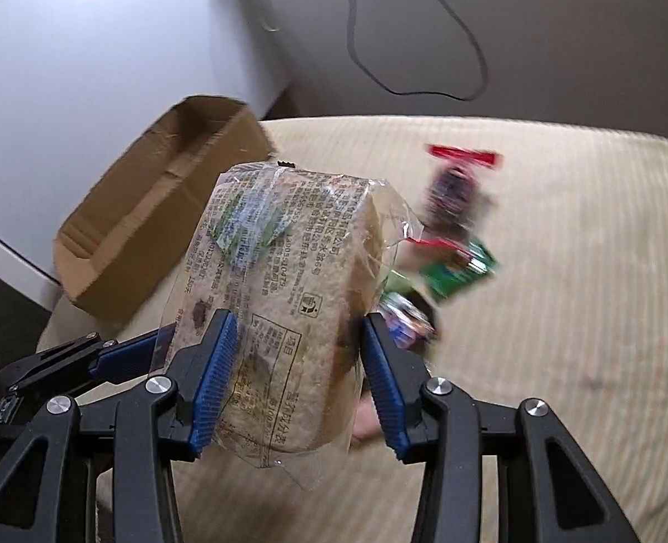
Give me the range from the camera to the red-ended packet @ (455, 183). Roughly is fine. About 24 centimetres.
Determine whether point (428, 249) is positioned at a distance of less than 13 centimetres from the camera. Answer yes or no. No.
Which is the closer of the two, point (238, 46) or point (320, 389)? Point (320, 389).
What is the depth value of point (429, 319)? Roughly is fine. About 22 centimetres.
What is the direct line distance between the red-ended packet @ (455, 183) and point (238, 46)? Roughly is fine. About 54 centimetres.
